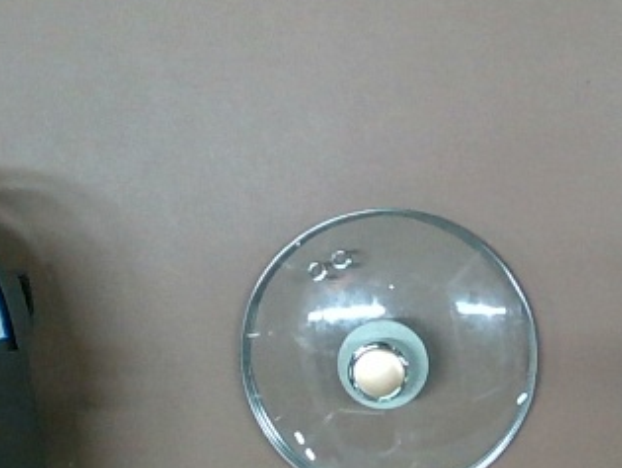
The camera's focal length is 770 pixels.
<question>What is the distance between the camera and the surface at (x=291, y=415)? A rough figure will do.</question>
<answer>approx. 64 cm</answer>
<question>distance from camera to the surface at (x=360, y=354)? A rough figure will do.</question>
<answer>approx. 58 cm</answer>
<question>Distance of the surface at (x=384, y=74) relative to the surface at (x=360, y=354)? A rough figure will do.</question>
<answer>approx. 22 cm</answer>
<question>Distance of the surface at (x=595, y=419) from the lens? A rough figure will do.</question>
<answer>approx. 59 cm</answer>
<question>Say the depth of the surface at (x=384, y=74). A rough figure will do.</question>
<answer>approx. 61 cm</answer>
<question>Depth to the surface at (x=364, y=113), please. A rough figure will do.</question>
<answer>approx. 62 cm</answer>
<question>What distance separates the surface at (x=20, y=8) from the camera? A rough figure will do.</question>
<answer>approx. 66 cm</answer>
